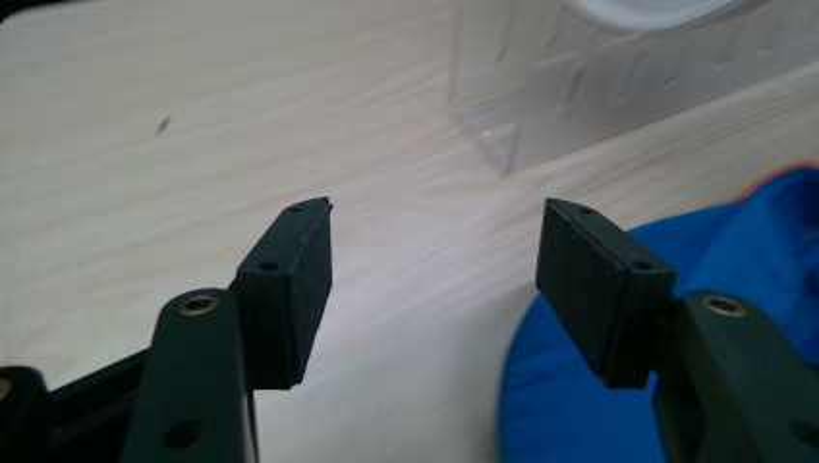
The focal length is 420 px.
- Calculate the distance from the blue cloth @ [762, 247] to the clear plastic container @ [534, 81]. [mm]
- approx. 112 millimeters
